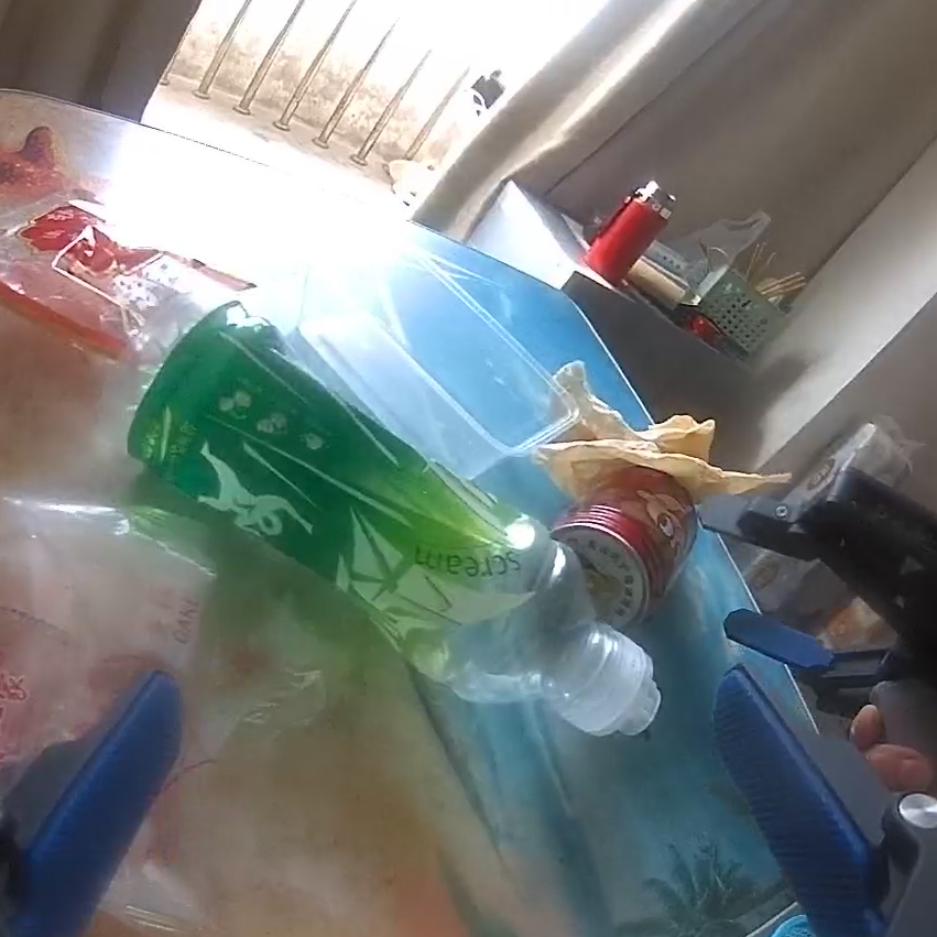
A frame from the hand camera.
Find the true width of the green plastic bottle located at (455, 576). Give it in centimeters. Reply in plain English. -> From the image, the width of the green plastic bottle located at (455, 576) is estimated at 5.1 centimeters.
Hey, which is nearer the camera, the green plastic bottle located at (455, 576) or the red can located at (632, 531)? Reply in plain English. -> In the depth comparison of the green plastic bottle located at (455, 576) and the red can located at (632, 531), the closer one is the green plastic bottle.
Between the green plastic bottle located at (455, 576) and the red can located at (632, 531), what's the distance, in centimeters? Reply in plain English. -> As the crow flies, the green plastic bottle located at (455, 576) to the red can located at (632, 531) is 10.3 centimeters.
